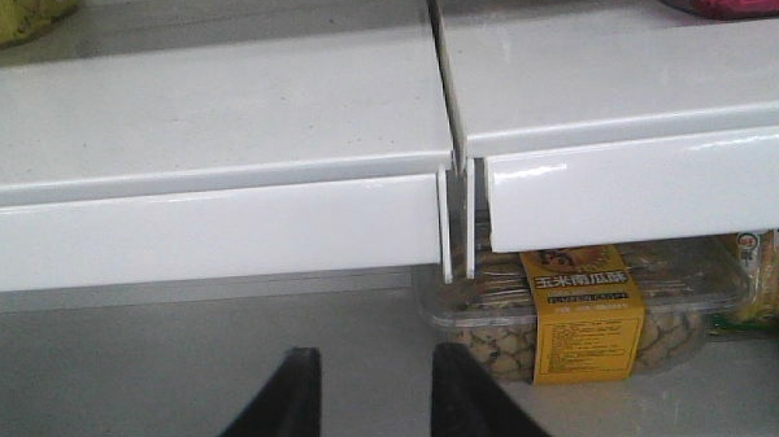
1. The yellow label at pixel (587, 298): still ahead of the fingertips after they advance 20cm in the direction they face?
Yep.
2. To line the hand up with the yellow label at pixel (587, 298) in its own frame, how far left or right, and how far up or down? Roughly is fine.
16cm right, 14cm down.
